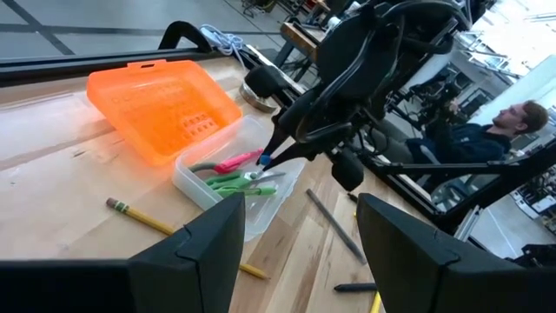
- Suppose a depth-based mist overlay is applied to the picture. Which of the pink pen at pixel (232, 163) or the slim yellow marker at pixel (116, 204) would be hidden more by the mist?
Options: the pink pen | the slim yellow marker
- the pink pen
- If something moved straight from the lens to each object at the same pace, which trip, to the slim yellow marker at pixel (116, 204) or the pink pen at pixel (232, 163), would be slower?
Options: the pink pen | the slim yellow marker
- the pink pen
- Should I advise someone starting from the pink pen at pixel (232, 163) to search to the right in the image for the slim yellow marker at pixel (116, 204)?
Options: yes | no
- no
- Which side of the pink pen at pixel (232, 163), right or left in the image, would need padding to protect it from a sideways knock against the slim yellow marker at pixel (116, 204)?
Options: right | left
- left
